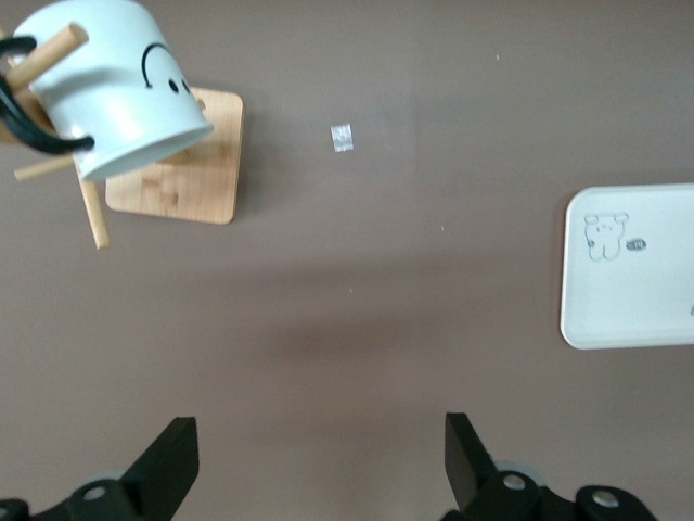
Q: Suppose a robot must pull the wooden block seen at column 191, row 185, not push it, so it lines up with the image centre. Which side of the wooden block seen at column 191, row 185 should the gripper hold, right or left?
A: right
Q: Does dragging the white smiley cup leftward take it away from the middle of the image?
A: yes
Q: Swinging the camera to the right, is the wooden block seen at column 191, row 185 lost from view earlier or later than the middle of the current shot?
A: earlier
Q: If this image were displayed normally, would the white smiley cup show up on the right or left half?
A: left
